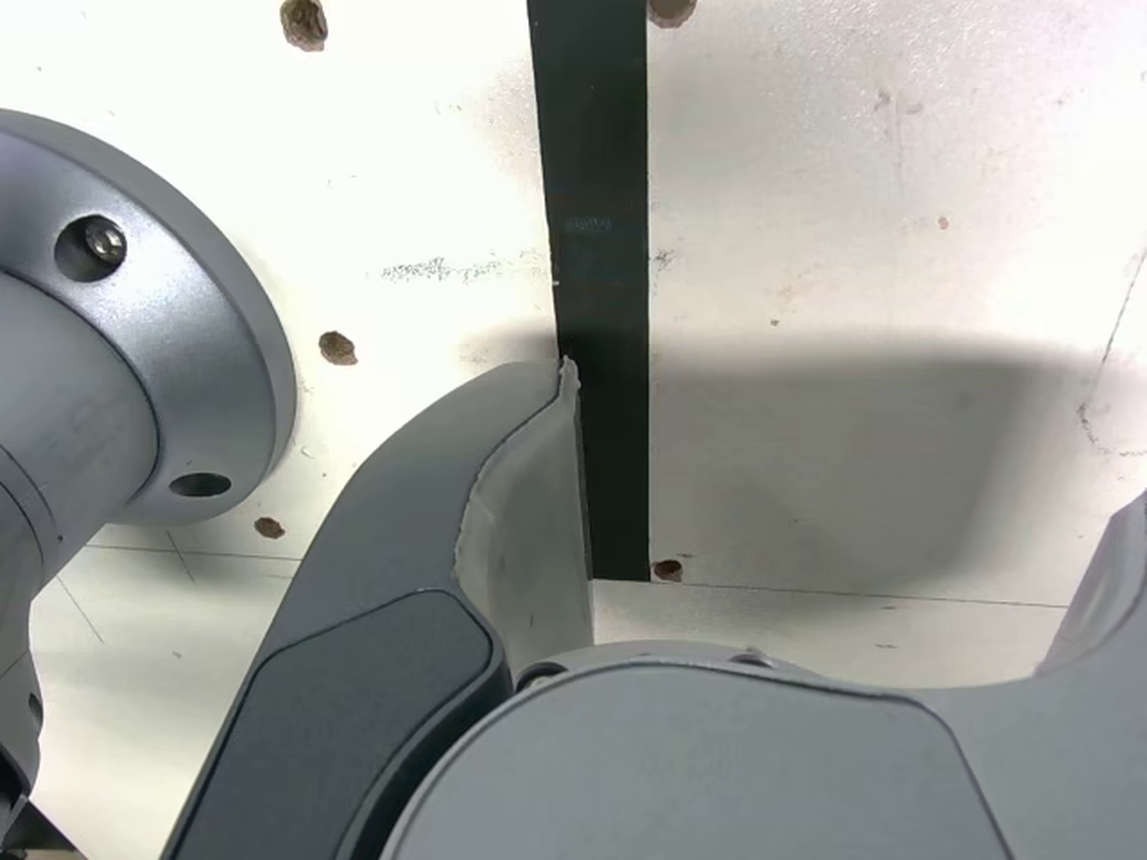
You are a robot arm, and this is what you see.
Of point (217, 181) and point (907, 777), point (217, 181) is lower.
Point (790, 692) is 9.8 cm above the table.
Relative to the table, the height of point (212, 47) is 0.0 cm.
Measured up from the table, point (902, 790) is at 10.6 cm.
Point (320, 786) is 10.7 cm above the table.
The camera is 13.5 cm above the table.
